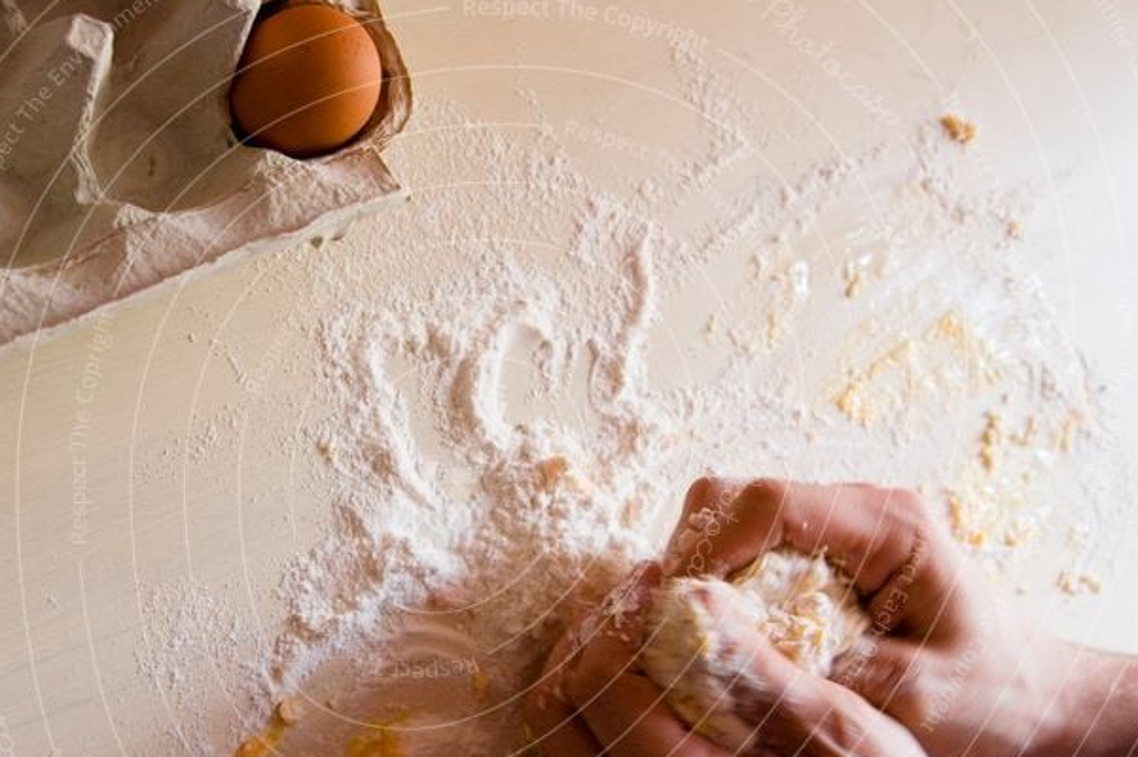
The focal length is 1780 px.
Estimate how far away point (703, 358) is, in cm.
65.6
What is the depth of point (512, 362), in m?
0.636
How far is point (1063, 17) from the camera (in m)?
0.712
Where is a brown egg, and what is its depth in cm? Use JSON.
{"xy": [305, 80], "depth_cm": 56.3}
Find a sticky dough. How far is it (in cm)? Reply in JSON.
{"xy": [767, 606], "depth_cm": 58.4}
